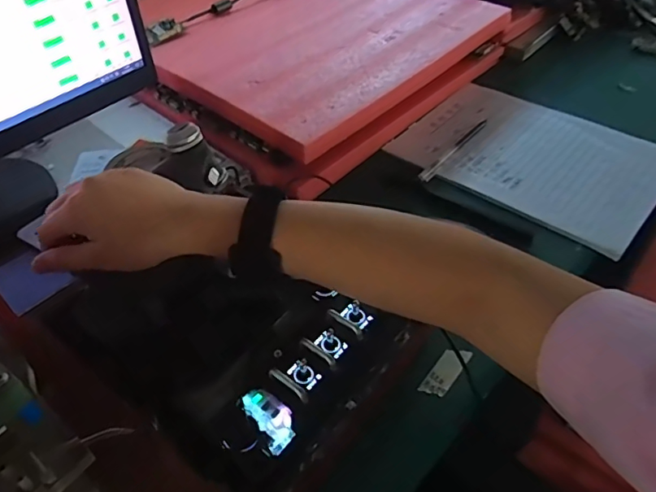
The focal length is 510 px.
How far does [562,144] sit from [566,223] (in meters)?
0.133

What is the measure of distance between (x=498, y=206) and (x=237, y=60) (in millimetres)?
372

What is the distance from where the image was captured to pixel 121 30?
55.1 cm

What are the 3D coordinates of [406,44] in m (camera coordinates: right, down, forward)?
(0.100, -0.263, 0.671)

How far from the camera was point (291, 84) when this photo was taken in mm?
603

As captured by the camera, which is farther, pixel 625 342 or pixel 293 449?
pixel 293 449

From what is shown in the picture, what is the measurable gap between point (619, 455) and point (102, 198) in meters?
0.343

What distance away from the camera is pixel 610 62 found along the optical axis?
0.774 m

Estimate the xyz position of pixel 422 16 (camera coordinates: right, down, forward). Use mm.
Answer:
(130, -321, 721)

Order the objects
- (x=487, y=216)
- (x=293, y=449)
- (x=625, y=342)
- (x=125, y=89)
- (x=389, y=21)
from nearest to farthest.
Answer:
(x=625, y=342), (x=293, y=449), (x=487, y=216), (x=125, y=89), (x=389, y=21)

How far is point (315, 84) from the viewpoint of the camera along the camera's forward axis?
1.983ft

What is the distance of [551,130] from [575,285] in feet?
1.350

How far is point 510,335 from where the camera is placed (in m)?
0.319

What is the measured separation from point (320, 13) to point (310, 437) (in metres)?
0.625

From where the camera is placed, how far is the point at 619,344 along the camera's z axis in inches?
10.68

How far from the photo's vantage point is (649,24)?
0.809m

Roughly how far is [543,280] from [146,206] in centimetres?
25.9

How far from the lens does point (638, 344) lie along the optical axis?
0.881ft

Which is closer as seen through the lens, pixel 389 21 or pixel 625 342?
pixel 625 342

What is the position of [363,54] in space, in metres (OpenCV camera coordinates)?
(0.045, -0.247, 0.660)

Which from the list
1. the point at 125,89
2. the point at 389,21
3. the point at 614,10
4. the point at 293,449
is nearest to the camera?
the point at 293,449

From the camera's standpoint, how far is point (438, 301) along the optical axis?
0.334 m

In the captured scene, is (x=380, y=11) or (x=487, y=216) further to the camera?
(x=380, y=11)
